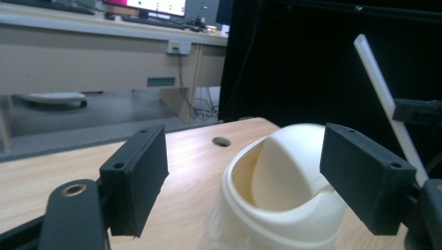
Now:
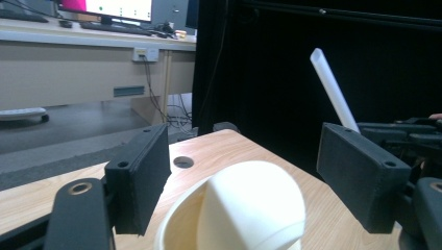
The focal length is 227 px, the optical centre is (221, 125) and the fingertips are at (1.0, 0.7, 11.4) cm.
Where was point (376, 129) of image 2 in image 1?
[411, 103]
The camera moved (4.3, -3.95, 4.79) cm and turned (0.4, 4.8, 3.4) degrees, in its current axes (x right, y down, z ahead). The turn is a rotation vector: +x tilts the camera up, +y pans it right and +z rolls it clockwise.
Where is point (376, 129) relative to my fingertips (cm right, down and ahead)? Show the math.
Match in image 1: (411, 103)
Lens distortion: small
Corrected for the turn = (411, 103) rotated by (-0.4, -4.8, -3.4) degrees = (379, 96)
Shift in y = 96 − 129 = -33 px
Pixels from centre = 96 − 125 = -29 px
Depth = (focal length × move down − pixels from centre × move ahead) / shift = (227 × (-3.95) − (-29) × 4.79) / (-33) = (-896.65 − (-138.91)) / (-33) = -757.74 / (-33) = 23.0 cm
Right of the camera ≈ 15.9 cm
Down from the camera ≈ 0.5 cm
Offset = (right, down, depth) − fingertips = (15.9, 0.5, 23.0) − (1.0, 0.7, 11.4) = (14.9, -0.2, 11.6) cm
Between the fingers? no
